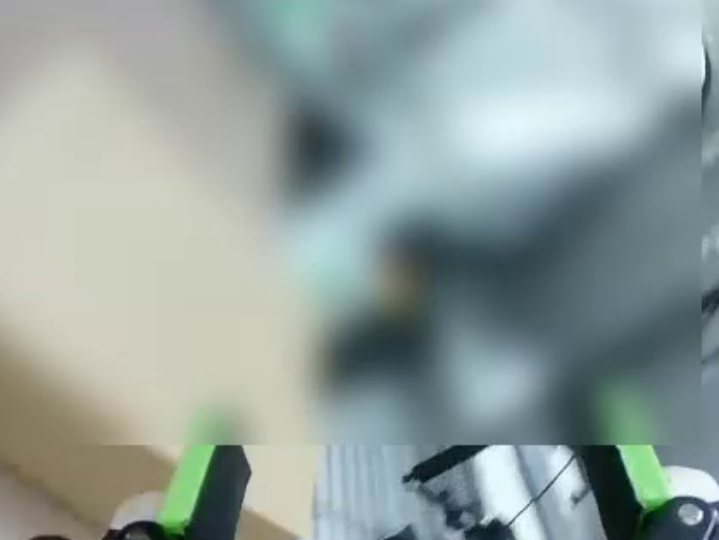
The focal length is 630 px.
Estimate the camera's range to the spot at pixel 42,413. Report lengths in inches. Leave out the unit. 9.9
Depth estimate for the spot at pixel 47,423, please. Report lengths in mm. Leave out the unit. 255
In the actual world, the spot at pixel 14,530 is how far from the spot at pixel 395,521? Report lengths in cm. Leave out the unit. 67.2
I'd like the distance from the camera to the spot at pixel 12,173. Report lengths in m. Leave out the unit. 0.274
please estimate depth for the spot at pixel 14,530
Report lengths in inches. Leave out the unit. 9.6
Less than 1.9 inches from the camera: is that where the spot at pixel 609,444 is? No.
